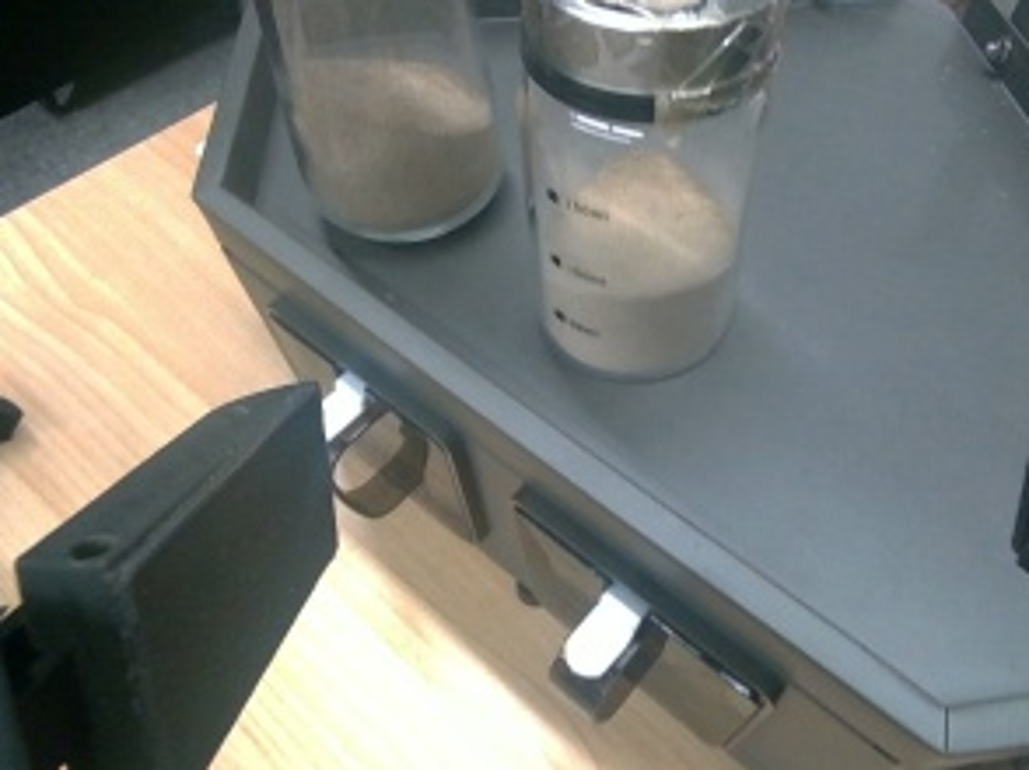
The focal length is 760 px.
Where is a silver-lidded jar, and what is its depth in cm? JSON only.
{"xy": [652, 15], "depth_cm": 13.1}
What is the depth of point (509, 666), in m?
0.272
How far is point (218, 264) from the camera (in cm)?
38.7
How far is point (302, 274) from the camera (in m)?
0.207
